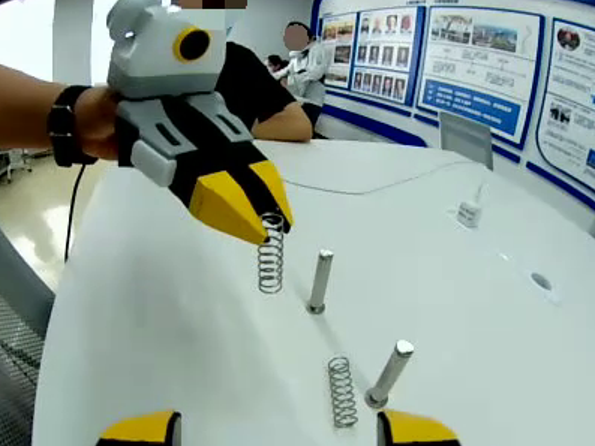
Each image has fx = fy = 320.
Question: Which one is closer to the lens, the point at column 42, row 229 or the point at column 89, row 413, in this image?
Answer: the point at column 89, row 413

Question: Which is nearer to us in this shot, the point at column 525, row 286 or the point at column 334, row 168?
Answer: the point at column 525, row 286

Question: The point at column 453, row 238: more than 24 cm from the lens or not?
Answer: yes

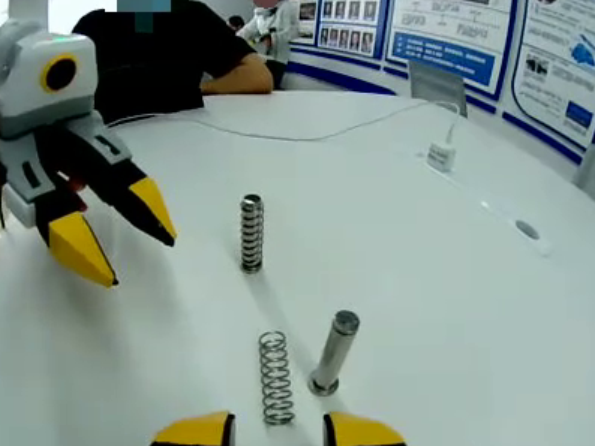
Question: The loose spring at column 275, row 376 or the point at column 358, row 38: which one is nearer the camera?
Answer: the loose spring at column 275, row 376

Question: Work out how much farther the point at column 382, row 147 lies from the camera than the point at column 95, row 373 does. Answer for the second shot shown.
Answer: 35.5 cm

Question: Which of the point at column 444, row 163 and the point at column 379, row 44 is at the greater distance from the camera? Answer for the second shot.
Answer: the point at column 379, row 44

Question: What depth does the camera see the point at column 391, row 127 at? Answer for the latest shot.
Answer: 61.4 cm

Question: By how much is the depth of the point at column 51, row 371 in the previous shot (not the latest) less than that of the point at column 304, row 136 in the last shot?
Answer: 32.2 cm

